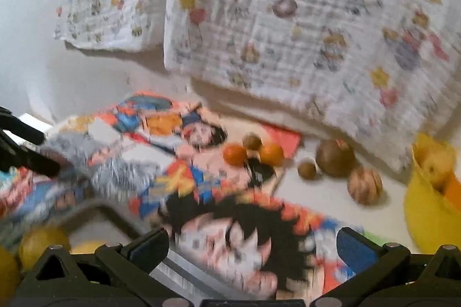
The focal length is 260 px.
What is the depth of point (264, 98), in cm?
40.0
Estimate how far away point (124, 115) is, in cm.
44.0
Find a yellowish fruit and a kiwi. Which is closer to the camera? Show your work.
Yellowish fruit: at (36, 242), depth ~ 15.5 cm
Kiwi: at (335, 158), depth ~ 36.6 cm
Comparison: 15.5 < 36.6
Closer: yellowish fruit
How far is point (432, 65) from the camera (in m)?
0.260
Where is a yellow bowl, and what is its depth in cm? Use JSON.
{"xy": [434, 223], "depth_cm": 22.8}
